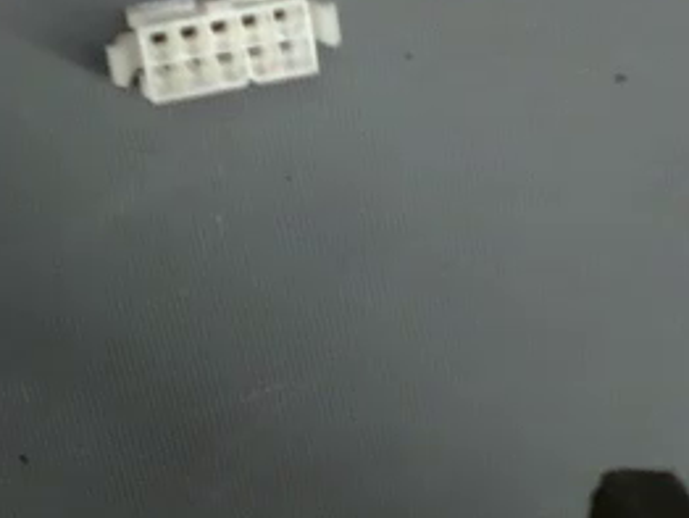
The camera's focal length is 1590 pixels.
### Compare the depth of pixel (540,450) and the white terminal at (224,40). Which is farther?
pixel (540,450)

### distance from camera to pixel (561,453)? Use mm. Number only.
248

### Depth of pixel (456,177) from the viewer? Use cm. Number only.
23.4

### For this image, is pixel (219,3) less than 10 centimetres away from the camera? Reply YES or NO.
NO

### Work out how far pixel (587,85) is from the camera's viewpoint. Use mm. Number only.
234

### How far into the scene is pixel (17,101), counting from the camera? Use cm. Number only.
22.0

